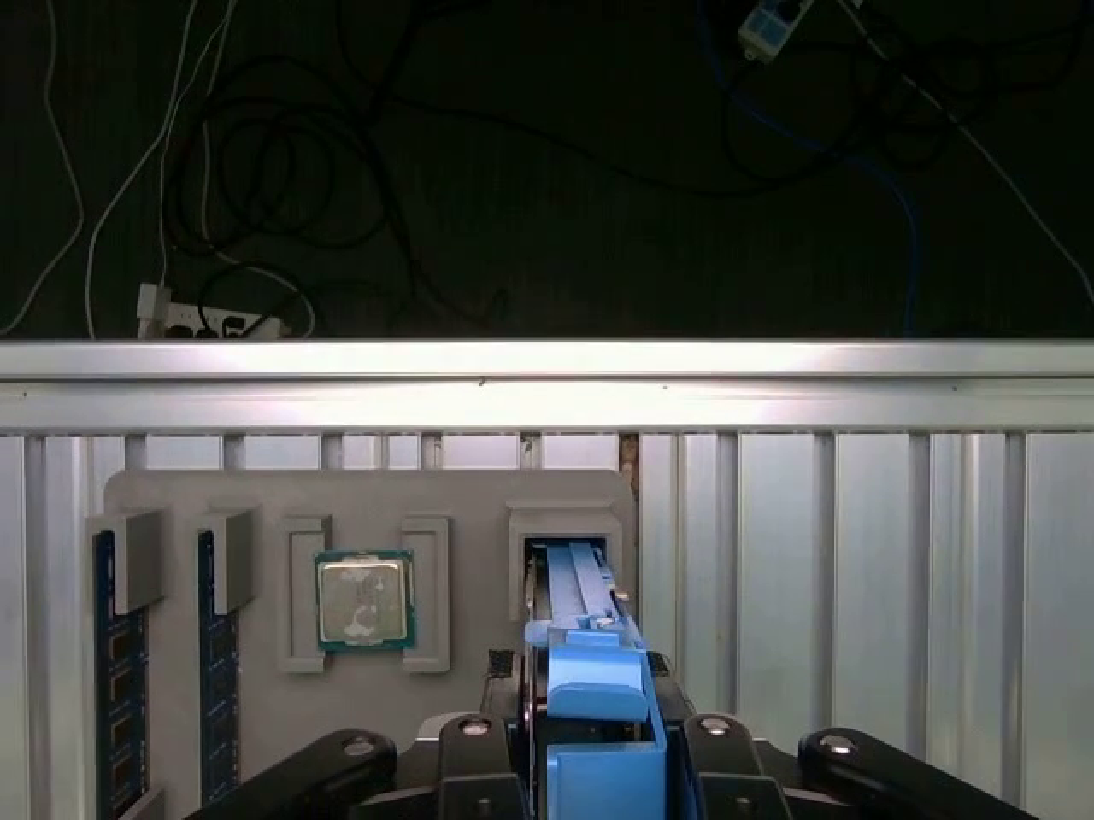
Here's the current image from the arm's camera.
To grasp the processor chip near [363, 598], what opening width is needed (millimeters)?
36 millimeters
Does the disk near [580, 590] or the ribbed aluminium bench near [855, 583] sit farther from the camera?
the ribbed aluminium bench
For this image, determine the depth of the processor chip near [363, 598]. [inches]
9.9 inches
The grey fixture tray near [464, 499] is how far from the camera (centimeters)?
26.4 centimeters
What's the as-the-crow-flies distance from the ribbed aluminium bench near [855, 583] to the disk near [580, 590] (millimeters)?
150 millimeters
